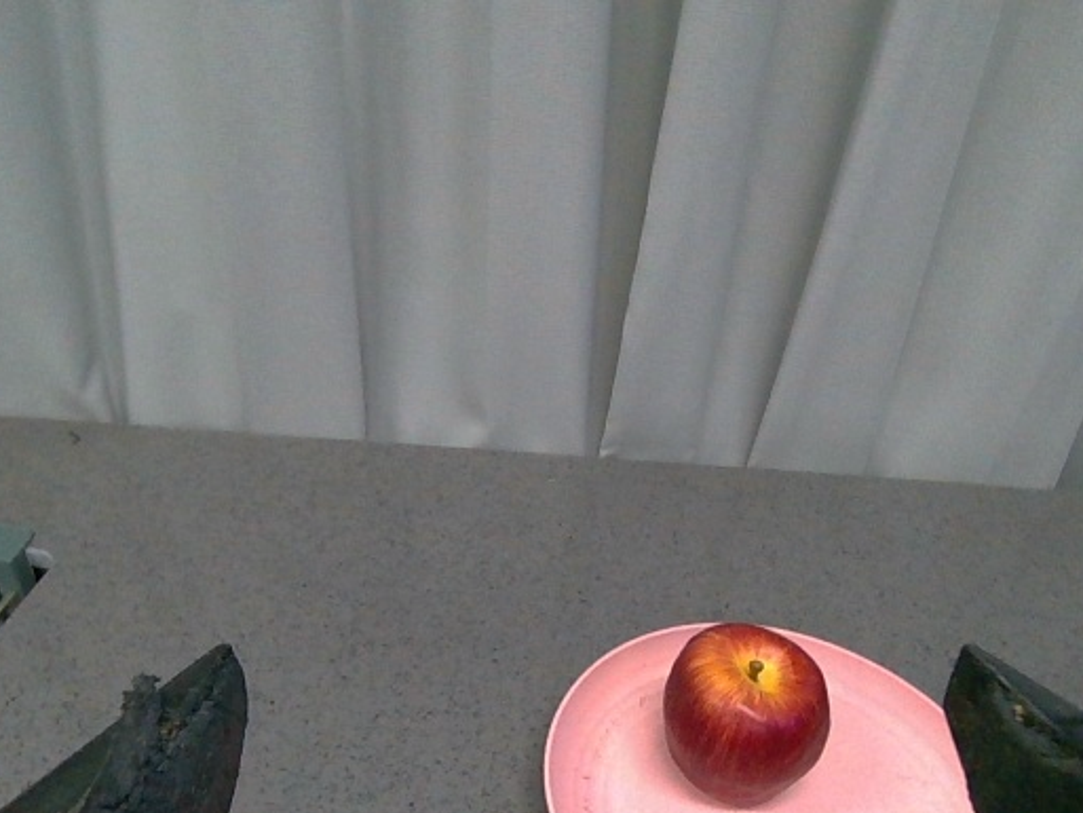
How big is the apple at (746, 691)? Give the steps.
Actual span ≈ 8.5 cm
Edge pixels: (746, 624), (746, 805)
Span in pixels = 805 - 624 = 181 px
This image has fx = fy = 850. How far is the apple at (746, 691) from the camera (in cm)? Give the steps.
Depth = focal length × actual span / span in pixels = 850 × 8.5 / 181 = 39.9 cm
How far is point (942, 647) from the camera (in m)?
0.539
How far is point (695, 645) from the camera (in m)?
0.411
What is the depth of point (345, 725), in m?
0.453
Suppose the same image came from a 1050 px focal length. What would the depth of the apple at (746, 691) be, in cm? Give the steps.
Depth = focal length × actual span / span in pixels = 1050 × 8.5 / 181 = 49.3 cm
